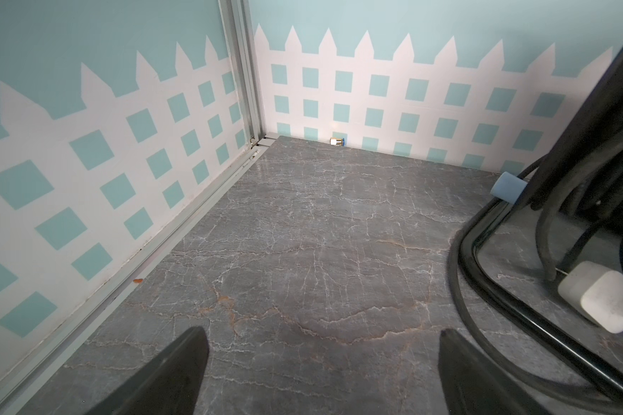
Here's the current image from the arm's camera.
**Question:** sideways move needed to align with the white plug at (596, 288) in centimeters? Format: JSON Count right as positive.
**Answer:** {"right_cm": 21.6}

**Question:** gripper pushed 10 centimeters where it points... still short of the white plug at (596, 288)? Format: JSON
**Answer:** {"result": false}

